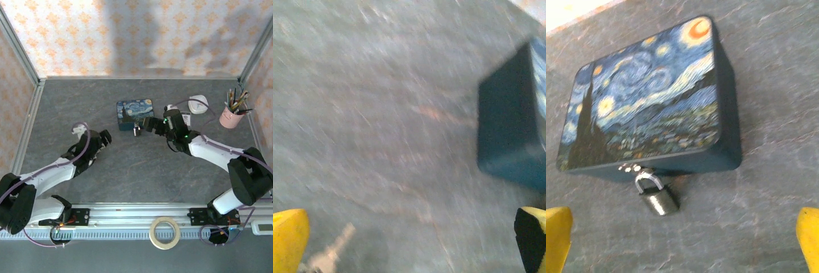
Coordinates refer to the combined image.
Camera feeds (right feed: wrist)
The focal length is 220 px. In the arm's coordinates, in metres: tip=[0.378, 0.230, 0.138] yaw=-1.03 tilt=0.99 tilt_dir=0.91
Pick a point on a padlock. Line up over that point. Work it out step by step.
Padlock: pixel (660, 201)
Spot straight below the gripper: (751, 228)
Offset right in the picture ≈ -0.078 m
Offset up in the picture ≈ 0.024 m
Picture right, in the arm's axes = (cos(yaw), sin(yaw)) = (cos(-1.03), sin(-1.03)) = (0.515, -0.857)
Picture up, in the arm's axes = (-sin(yaw), cos(yaw)) = (0.857, 0.515)
Move = offset right × picture right + offset up × picture up = -0.078 × (0.515, -0.857) + 0.024 × (0.857, 0.515) = (-0.020, 0.079) m
Goal = tip + move = (0.378, 0.230) + (-0.020, 0.079) = (0.358, 0.309) m
Length of the move = √((-0.020)² + 0.079²) = 0.081 m
Lined up before moving (within 0.02 m)? 0.081 ≥ 0.02, so no
